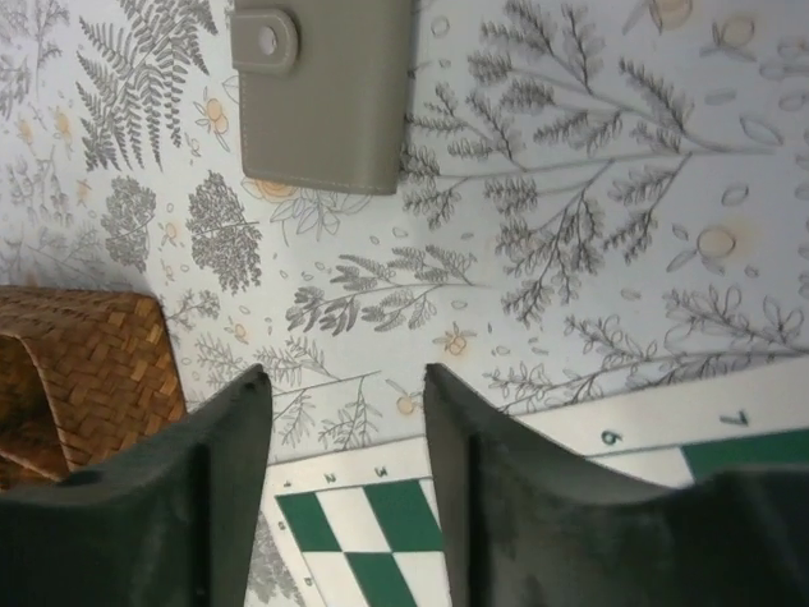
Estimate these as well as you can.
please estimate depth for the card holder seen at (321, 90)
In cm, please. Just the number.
19.8
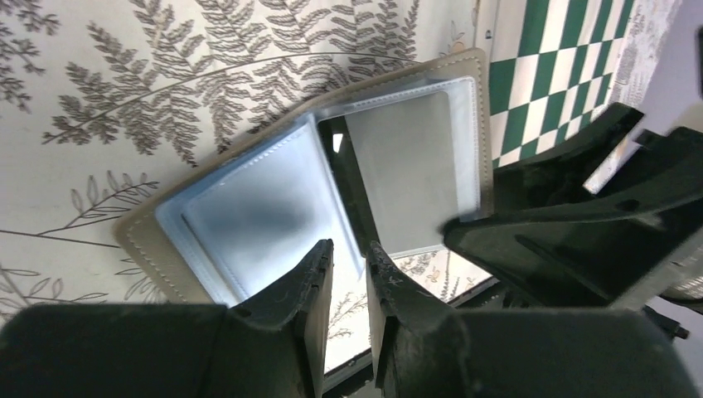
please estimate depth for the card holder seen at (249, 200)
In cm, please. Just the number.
13.5
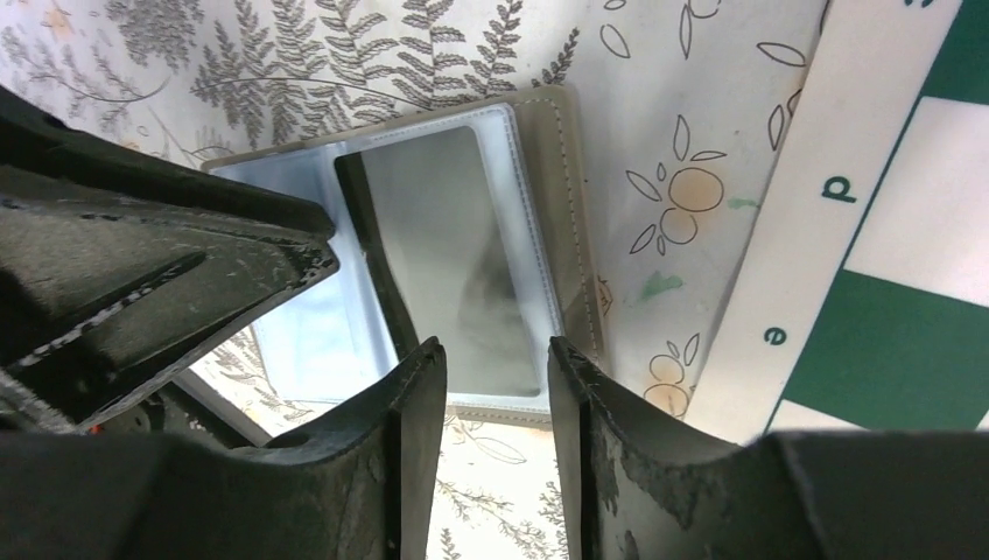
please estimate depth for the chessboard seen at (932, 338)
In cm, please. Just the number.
11.0
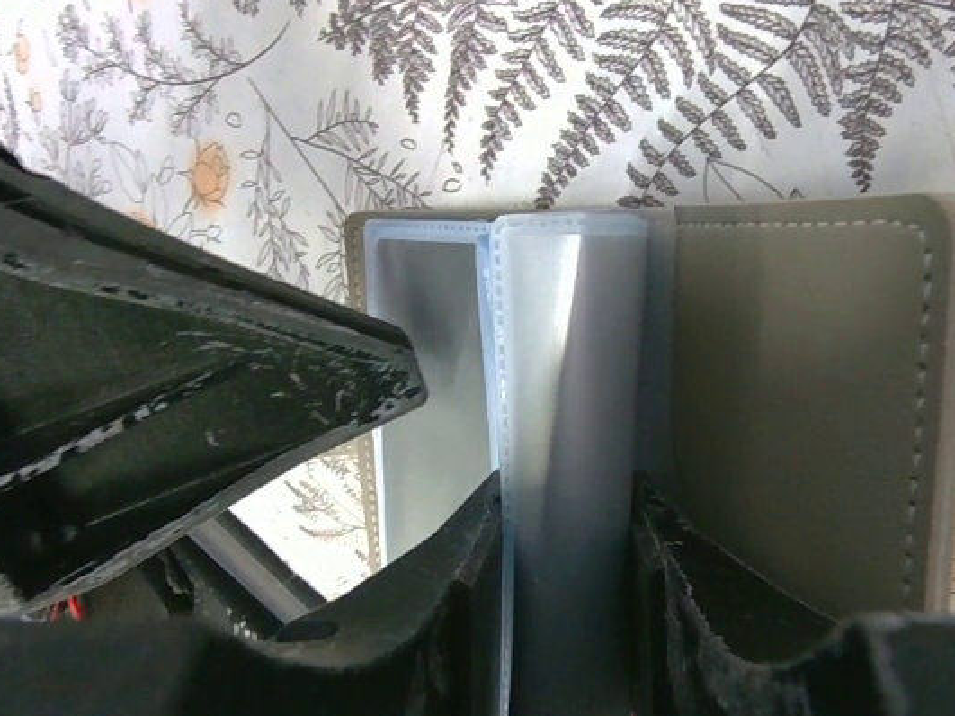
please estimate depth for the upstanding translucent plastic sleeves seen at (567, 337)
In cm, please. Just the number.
10.6
